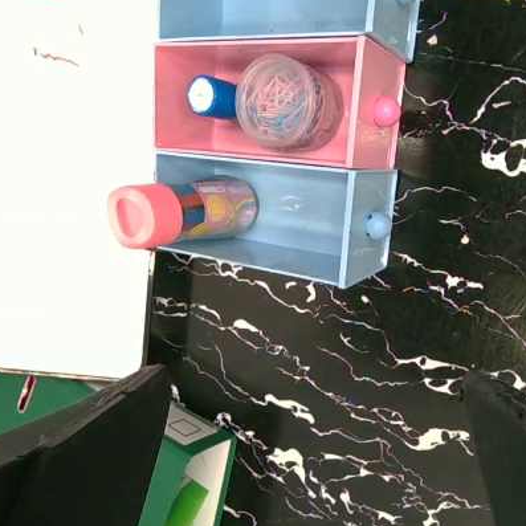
In which horizontal direction in the image must the blue-capped small tube located at (x=211, y=96) be moved to line up with the gripper?
=> right
Seen in this image, does the gripper lie right or left of the pink-capped cylinder located at (x=182, y=212)?
=> right
If the robot picked up the blue-capped small tube located at (x=211, y=96) and carried it over to the pink-capped cylinder located at (x=182, y=212), would it move up or down in the image?
=> down
would the gripper's fingertips end up short of the blue-capped small tube located at (x=211, y=96) after going 10 cm forward? Yes or no?
=> Yes
